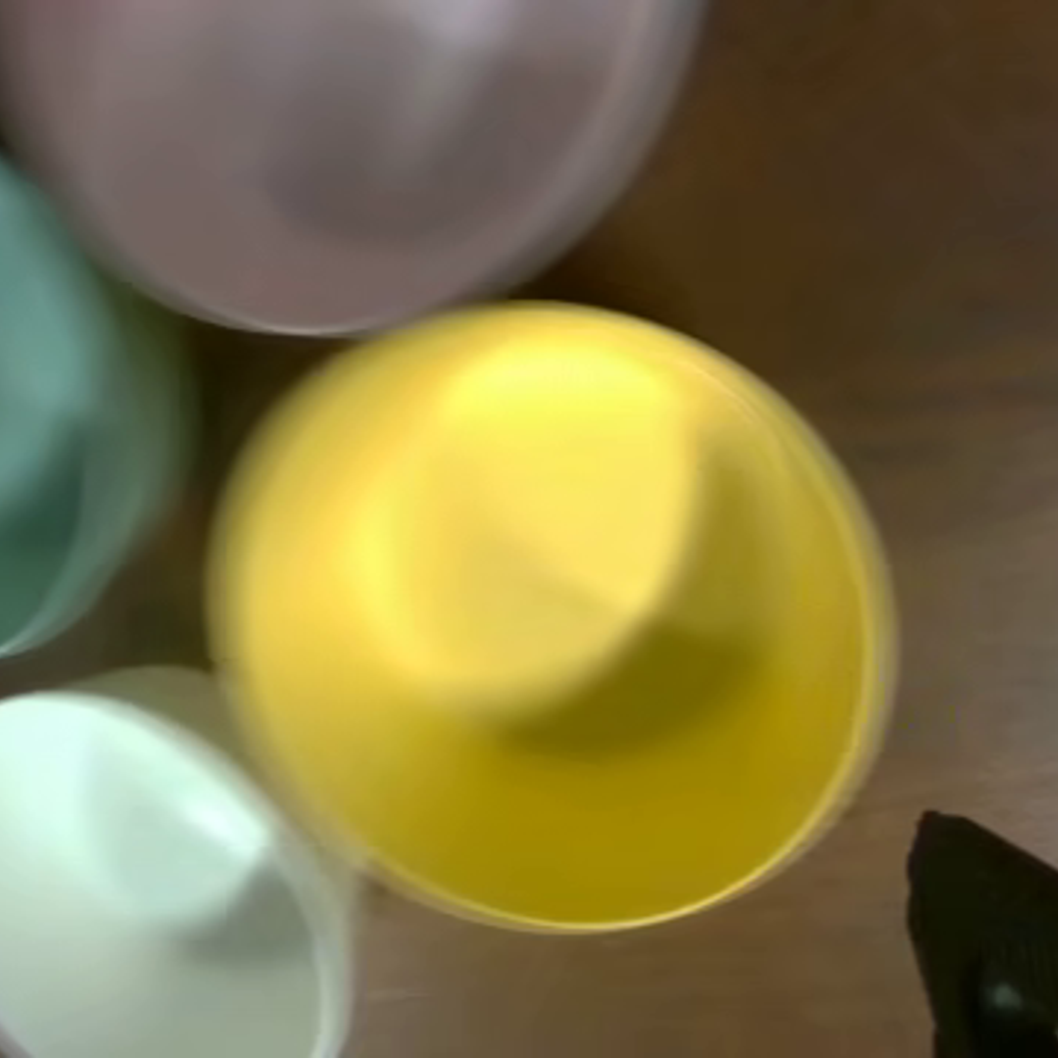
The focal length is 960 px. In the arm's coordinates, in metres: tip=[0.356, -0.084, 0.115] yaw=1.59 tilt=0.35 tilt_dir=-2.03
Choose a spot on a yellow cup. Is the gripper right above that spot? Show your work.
Yellow cup: pixel (553, 627)
Where the gripper would land: (583, 540)
Offset right in the image ≈ -0.005 m
Offset up in the image ≈ -0.021 m
Image right, in the arm's axes = (cos(yaw), sin(yaw)) = (cos(1.59), sin(1.59)) = (-0.019, 1.000)
Image up, in the arm's axes = (-sin(yaw), cos(yaw)) = (-1.000, -0.019)
Move = offset right · image right + offset up · image up = -0.005 · (-0.019, 1.000) + (-0.021) · (-1.000, -0.019) = (0.021, -0.005) m
Target = tip + move = (0.356, -0.084) + (0.021, -0.005) = (0.377, -0.089) m
Length of the move = √(0.021² + (-0.005)²) = 0.022 m
Lined up (within 0.02 m)? 0.022 ≥ 0.02, so no
